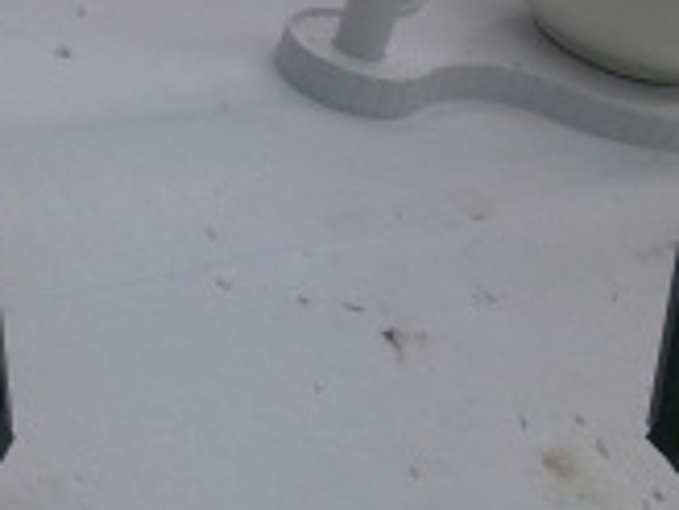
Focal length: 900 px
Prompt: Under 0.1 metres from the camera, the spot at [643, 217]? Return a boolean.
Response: False

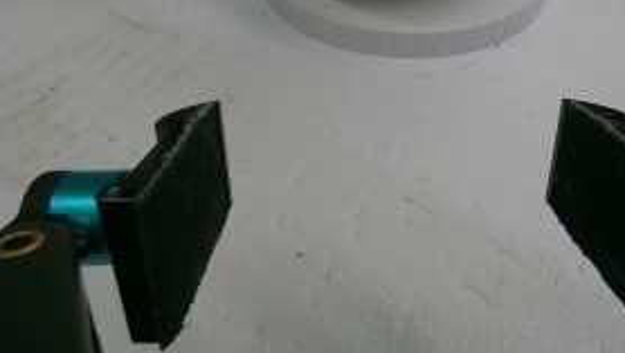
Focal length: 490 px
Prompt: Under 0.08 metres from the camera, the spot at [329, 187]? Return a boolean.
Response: False

